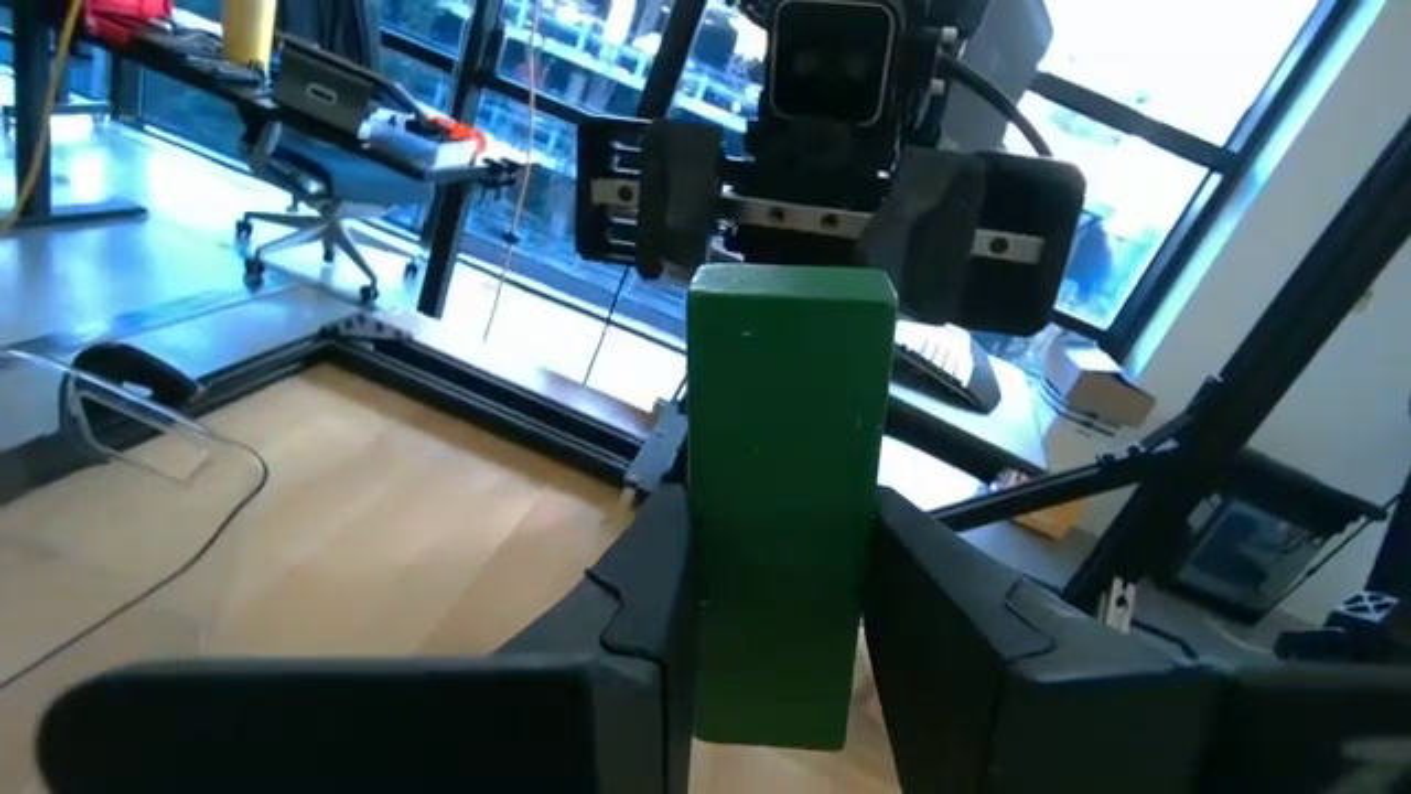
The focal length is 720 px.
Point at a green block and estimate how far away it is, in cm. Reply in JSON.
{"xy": [790, 327], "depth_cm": 8.9}
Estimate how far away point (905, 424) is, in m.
1.015
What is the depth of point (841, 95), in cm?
26.4
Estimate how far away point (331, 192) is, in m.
2.901
